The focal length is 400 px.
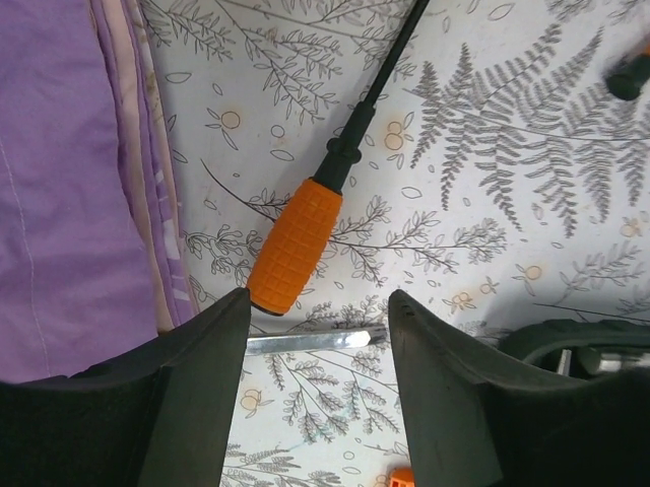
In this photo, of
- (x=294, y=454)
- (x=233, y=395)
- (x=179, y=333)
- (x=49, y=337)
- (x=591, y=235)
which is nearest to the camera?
(x=179, y=333)

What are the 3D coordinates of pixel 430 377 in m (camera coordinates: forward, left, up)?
(0.095, -0.025, -0.031)

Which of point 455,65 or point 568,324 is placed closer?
point 455,65

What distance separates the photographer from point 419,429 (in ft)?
0.343

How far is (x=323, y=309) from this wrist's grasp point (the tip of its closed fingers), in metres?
0.063

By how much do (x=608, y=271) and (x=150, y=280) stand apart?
23.9cm

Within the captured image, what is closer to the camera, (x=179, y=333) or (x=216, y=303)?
(x=179, y=333)

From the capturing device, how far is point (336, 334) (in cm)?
21.2

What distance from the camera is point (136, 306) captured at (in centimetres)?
17.2

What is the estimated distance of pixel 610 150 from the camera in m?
0.200

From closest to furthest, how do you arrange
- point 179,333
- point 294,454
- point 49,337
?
point 179,333, point 49,337, point 294,454

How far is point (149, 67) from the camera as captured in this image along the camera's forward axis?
170 mm

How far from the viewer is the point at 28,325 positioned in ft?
0.546

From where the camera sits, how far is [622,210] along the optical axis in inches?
8.22

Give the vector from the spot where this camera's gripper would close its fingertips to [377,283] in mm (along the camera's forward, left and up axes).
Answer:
(60, -30, 0)

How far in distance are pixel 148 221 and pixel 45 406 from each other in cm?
14.5

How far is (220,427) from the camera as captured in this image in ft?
0.363

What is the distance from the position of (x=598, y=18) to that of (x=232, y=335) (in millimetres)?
217

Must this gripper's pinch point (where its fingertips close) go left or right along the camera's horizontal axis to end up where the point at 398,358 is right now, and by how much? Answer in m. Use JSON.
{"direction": "right", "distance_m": 0.028}

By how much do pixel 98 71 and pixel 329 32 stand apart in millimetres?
100

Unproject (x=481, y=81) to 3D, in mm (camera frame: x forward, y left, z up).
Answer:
(187, -74, 80)

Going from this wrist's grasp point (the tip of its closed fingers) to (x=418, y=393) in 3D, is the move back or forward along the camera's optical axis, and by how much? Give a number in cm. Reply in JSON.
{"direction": "back", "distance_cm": 4.4}

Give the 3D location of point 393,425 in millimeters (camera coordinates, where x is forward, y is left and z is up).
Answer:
(232, -39, -104)

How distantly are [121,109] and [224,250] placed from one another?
3.04 inches

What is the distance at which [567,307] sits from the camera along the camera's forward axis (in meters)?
0.221

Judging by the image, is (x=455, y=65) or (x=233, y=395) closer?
(x=233, y=395)

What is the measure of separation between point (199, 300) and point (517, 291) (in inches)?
6.74
